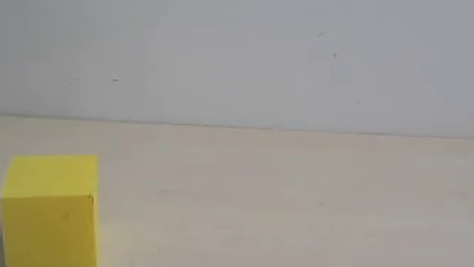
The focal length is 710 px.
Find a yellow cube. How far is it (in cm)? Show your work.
Pixel: (49, 189)
Edges: (0, 214), (95, 214)
Apparent size = 95 − 0 = 95 px
Physical size ≈ 5.8 cm
Distance from the camera = focal length × physical size / apparent size = 710 × 5.8 / 95 = 43.3 cm
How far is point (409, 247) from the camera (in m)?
0.492
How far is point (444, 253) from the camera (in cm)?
48.8
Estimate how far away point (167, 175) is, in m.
0.582
